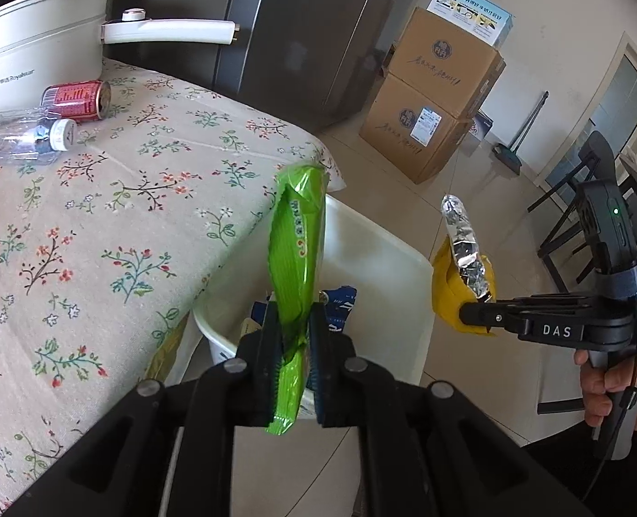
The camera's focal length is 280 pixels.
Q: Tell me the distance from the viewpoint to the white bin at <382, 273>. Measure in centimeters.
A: 37.9 centimeters
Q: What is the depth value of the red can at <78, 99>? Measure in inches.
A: 7.2 inches
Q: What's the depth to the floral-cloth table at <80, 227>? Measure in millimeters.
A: 155 millimeters
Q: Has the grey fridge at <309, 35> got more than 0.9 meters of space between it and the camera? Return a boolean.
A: False
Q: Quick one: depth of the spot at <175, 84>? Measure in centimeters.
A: 31.4 centimeters
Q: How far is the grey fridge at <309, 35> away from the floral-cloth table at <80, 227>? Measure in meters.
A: 0.573 meters
